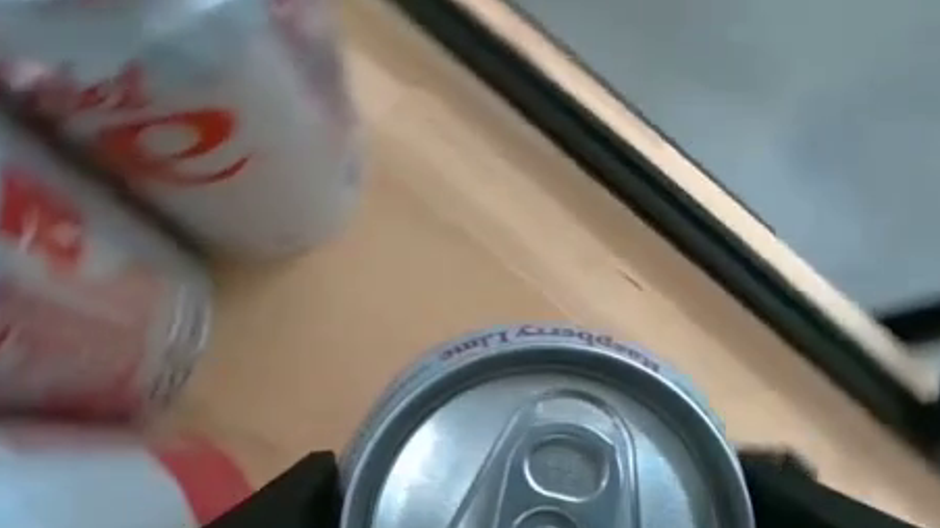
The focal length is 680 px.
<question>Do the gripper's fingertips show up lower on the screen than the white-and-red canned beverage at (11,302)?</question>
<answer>Yes.</answer>
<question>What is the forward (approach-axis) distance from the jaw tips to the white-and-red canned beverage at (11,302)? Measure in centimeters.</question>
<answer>About 1.4cm.</answer>
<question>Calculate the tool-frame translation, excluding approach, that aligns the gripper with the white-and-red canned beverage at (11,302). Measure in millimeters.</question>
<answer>You'd move 91mm left and 26mm up.</answer>
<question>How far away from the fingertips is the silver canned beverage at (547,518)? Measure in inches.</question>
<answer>0.8in in a straight line.</answer>
